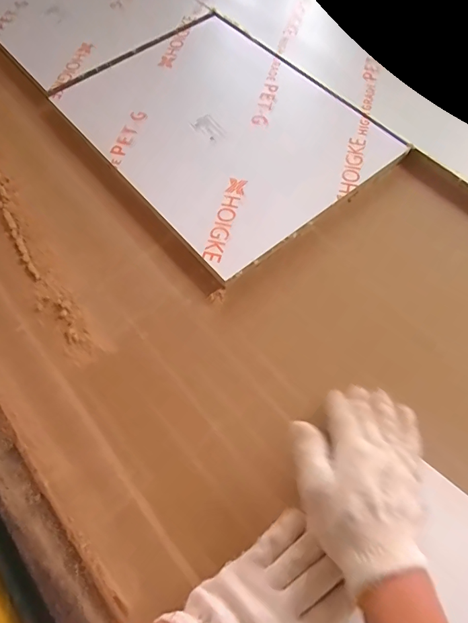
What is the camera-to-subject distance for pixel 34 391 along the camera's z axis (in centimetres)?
47.0

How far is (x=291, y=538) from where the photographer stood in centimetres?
37.1

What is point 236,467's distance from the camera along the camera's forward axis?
43.5 centimetres

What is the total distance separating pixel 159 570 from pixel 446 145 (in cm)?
64.1

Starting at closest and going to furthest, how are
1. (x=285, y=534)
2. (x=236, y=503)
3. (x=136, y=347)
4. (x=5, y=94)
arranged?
(x=285, y=534) < (x=236, y=503) < (x=136, y=347) < (x=5, y=94)

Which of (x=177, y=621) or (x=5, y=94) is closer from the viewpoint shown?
(x=177, y=621)

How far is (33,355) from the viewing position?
1.599ft

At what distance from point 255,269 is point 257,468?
0.767 ft

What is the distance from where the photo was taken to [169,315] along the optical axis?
0.50 m

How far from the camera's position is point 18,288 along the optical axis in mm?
531

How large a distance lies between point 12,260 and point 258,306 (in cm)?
32.9

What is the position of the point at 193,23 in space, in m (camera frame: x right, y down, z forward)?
(-0.072, -0.510, 0.743)

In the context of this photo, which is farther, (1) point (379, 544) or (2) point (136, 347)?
(2) point (136, 347)

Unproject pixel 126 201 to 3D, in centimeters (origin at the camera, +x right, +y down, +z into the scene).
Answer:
(-15.0, -15.4, 58.5)

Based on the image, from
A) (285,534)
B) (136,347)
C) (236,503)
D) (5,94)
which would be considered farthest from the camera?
(5,94)

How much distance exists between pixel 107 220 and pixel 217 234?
15.8cm

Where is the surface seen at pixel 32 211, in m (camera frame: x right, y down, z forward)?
(-0.281, -0.139, 0.586)

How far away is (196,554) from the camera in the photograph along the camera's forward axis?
395mm

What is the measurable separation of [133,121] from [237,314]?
362 mm

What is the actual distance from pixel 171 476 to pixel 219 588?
0.12 metres

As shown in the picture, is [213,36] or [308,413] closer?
[308,413]

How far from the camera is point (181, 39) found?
28.50 inches

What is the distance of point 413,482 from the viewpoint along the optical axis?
354mm
